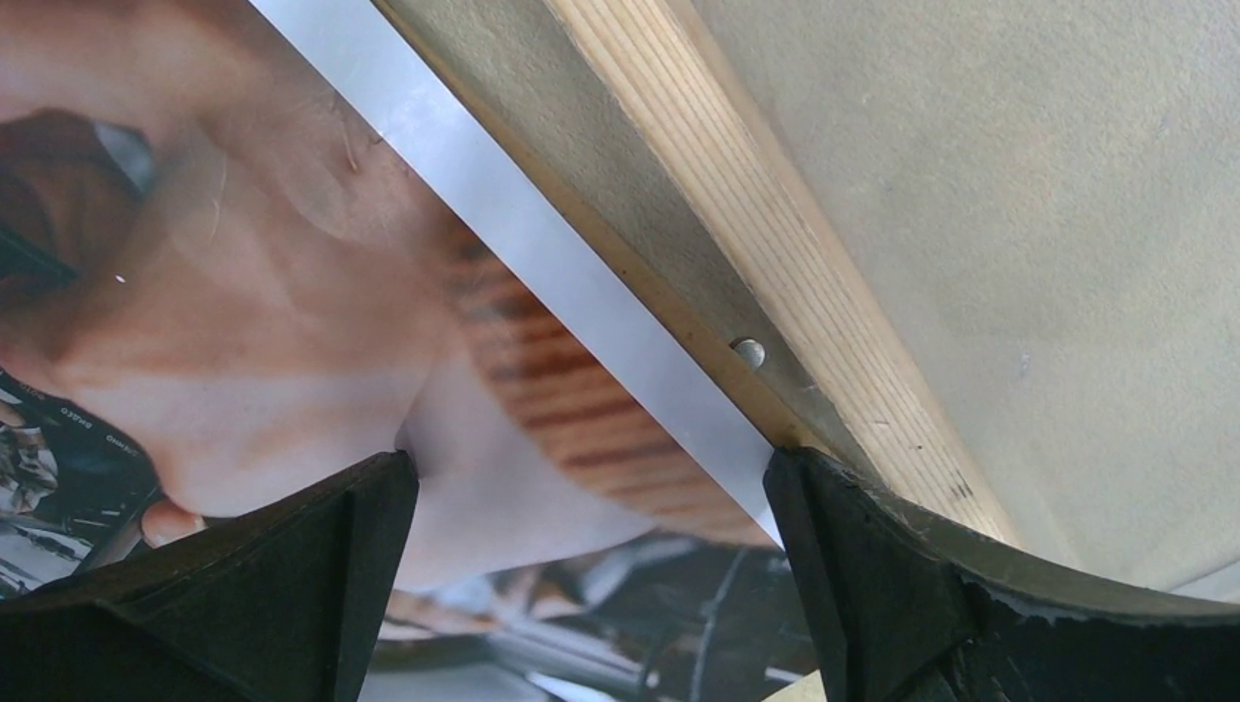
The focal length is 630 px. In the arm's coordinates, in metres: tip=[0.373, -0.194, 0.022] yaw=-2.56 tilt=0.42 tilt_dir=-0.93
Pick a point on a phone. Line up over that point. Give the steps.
Phone: at (79, 483)
Spot straight below the gripper: (596, 459)
Error right in the image ≈ -0.127 m
Error up in the image ≈ -0.007 m
Image right, in the arm's axes = (cos(yaw), sin(yaw)) = (cos(-2.56), sin(-2.56)) = (-0.836, -0.549)
Image up, in the arm's axes = (-sin(yaw), cos(yaw)) = (0.549, -0.836)
Move = error right × image right + error up × image up = -0.127 × (-0.836, -0.549) + (-0.007) × (0.549, -0.836) = (0.102, 0.076) m
Goal = tip + move = (0.373, -0.194) + (0.102, 0.076) = (0.475, -0.118) m
Distance to move = √(0.102² + 0.076²) = 0.127 m
Lined up to begin with (within 0.02 m)? 0.127 ≥ 0.02, so no
